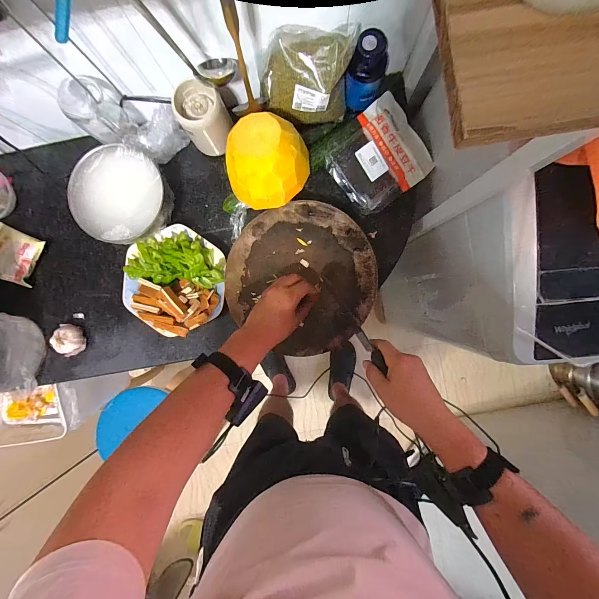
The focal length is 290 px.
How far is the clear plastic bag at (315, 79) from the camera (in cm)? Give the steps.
Opposite edges: (308, 26), (308, 124)
Real size ~ 16.6 cm
Apparent size = 124 - 26 = 98 px
Distance = focal length * real size / apparent size = 290 * 16.6 / 98 = 49.1 cm
